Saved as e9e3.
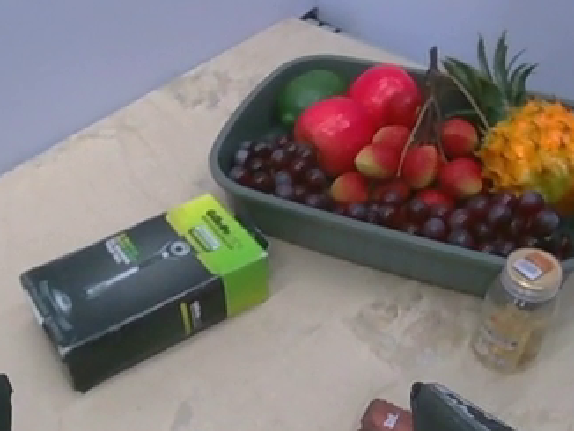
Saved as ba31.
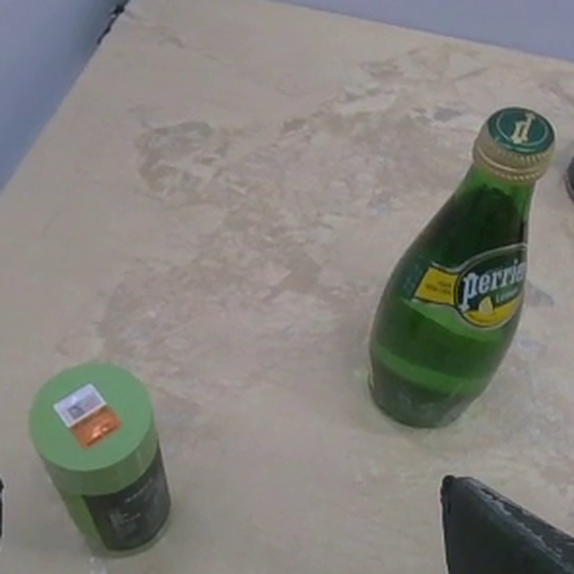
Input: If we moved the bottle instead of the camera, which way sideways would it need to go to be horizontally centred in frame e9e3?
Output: left
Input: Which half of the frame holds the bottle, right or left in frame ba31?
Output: right
